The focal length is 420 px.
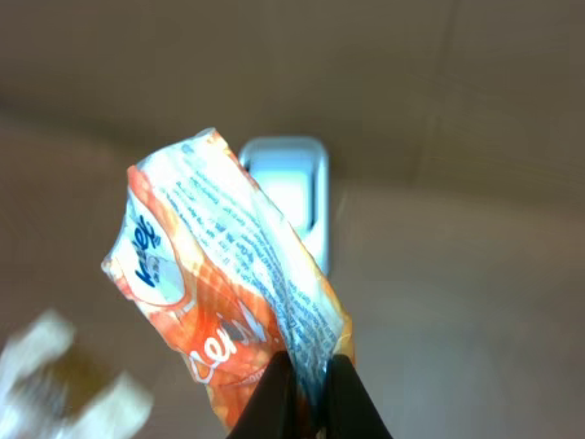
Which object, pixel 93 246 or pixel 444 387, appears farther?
pixel 93 246

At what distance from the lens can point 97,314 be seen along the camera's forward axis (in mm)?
454

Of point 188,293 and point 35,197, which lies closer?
point 188,293

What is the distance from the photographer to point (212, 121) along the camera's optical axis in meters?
0.46

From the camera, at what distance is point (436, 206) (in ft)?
1.54

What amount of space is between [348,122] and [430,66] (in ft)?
0.32

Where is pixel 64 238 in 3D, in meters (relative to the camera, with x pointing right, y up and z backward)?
(-0.266, -0.023, -0.505)

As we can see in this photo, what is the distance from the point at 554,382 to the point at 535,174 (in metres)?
0.20

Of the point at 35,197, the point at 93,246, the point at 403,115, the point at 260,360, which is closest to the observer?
the point at 260,360

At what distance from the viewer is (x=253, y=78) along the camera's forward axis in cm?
39.4

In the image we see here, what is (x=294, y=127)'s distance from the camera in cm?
43.3

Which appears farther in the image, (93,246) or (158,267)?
(93,246)

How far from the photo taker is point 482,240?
44.5 cm

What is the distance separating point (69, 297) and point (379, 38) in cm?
40.9

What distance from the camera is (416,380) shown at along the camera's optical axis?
0.39 metres

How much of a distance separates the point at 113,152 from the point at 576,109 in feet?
1.69

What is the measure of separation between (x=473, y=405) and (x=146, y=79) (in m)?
0.45

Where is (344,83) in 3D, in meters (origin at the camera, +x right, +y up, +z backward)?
(0.047, 0.119, -0.367)

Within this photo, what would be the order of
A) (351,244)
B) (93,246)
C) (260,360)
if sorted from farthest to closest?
(93,246) → (351,244) → (260,360)

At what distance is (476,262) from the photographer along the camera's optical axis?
0.43m

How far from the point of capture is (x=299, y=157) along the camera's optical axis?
42.0 cm

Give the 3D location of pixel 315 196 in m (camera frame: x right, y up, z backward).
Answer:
(0.022, 0.022, -0.404)

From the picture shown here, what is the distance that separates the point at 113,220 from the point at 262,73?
0.854 ft
